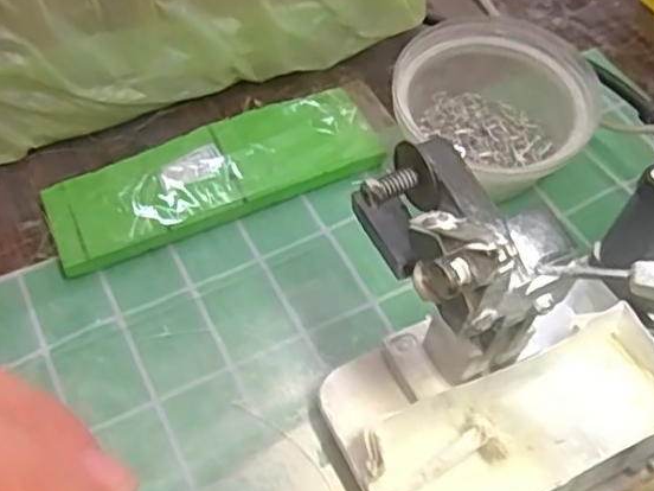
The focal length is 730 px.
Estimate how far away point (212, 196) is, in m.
0.384
